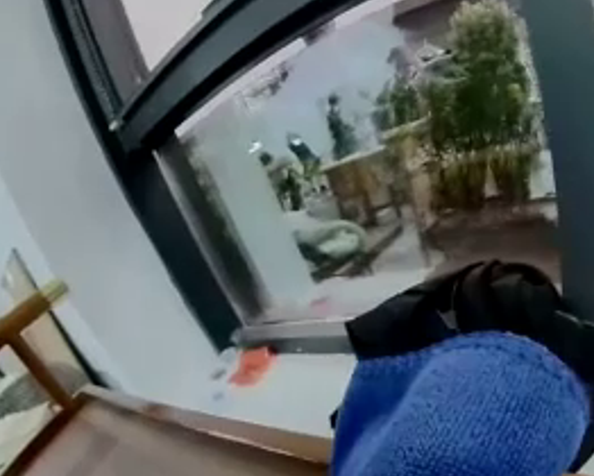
real distance pixel [338, 69] to the blue cloth near [443, 449] (inches): 25
extra depth of pixel [307, 159] over pixel [338, 69] (inches): 5
lens-to-blue cloth near [443, 449] distance (inches): 2
sensor-to-pixel [590, 146] distance (inches): 12
